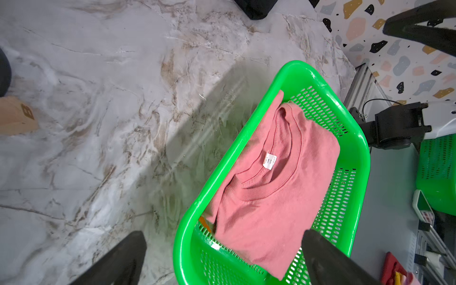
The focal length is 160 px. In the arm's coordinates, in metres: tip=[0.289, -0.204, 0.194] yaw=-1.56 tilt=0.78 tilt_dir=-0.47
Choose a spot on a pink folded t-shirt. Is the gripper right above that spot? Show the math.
Pink folded t-shirt: at (271, 187)
Where the gripper would land: (193, 212)
Gap right in the picture ≈ 0.137 m
Gap up in the picture ≈ 0.022 m
Picture right, in the arm's axes = (cos(yaw), sin(yaw)) = (cos(-1.56), sin(-1.56)) = (0.011, -1.000)
Picture up, in the arm's axes = (-sin(yaw), cos(yaw)) = (1.000, 0.011)
Move = gap right × picture right + gap up × picture up = 0.137 × (0.011, -1.000) + 0.022 × (1.000, 0.011) = (0.024, -0.137) m
New position = tip + move = (0.289, -0.204) + (0.024, -0.137) = (0.313, -0.341) m
Length of the move = √(0.024² + (-0.137)²) = 0.139 m
Lined up (within 0.02 m)? 0.139 ≥ 0.02, so no
